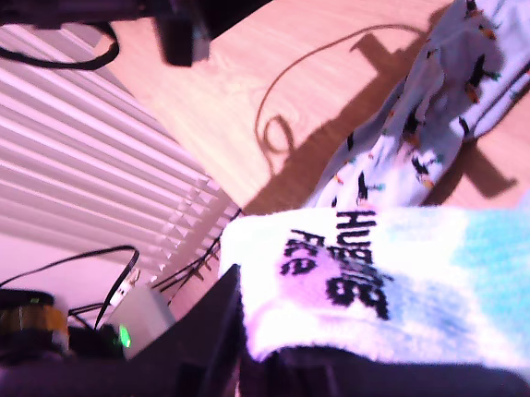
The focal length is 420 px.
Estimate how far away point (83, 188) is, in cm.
106.6
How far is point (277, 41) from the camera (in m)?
0.478
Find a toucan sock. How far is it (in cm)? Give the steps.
Location: (467, 77)
Edges: (402, 81), (474, 137)
Span in pixels = √((474 − 402)² + (137 − 81)²) = 91 px
Real span ≈ 6.6 cm
Depth = focal length × real span ÷ span in pixels = 420 × 6.6 ÷ 91 = 30.5 cm
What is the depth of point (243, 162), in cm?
44.5
